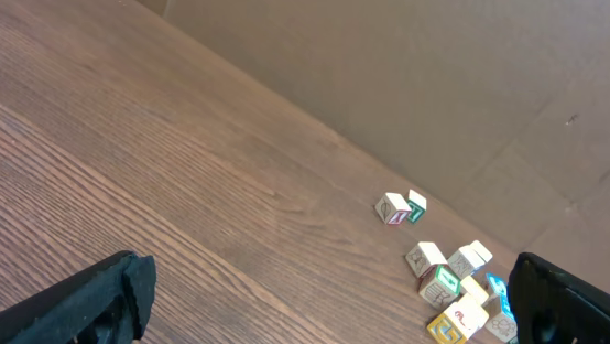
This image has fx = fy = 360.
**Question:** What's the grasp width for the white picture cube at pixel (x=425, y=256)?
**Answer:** 3.9cm

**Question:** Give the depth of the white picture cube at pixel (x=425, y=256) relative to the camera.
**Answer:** 41.1cm

